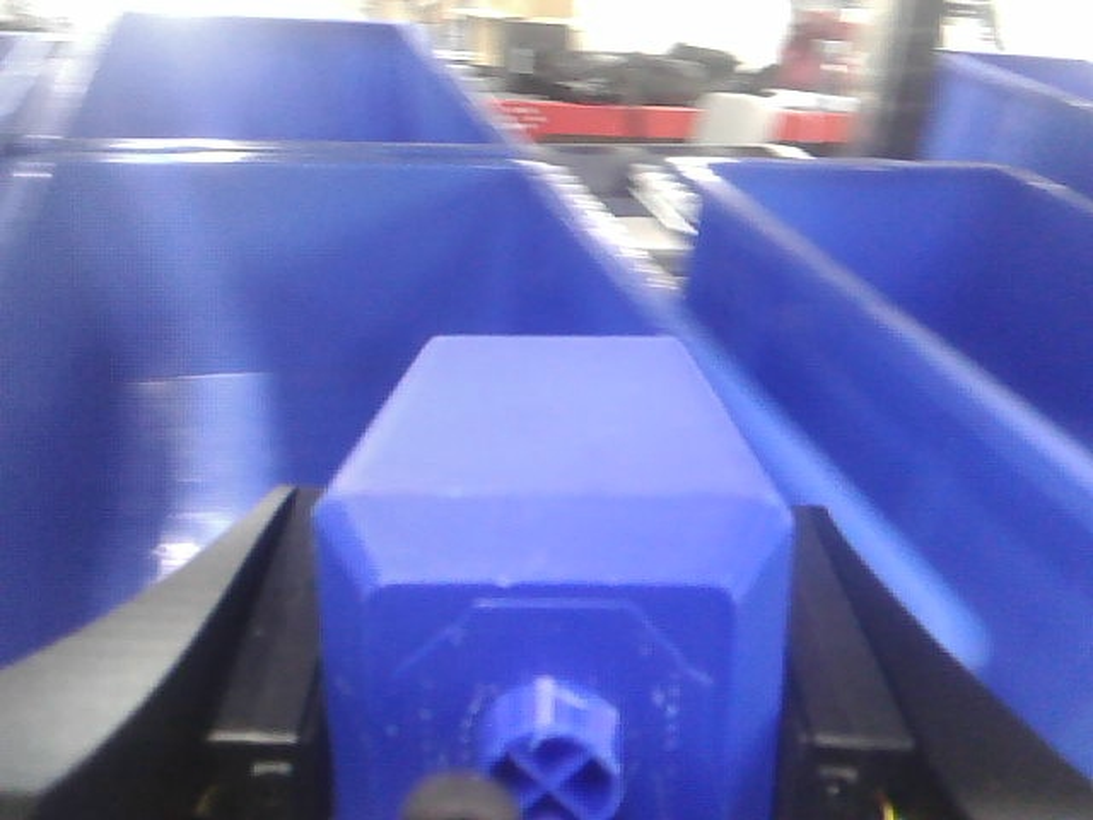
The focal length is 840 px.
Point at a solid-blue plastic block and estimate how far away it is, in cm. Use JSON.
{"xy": [555, 515], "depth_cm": 7.8}
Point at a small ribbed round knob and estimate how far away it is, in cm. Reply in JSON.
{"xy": [550, 774], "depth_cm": 7.2}
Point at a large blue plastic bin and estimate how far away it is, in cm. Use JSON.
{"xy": [258, 327], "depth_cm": 62.1}
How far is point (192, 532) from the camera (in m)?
0.507
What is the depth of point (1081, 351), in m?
0.718
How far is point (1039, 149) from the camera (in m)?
1.120
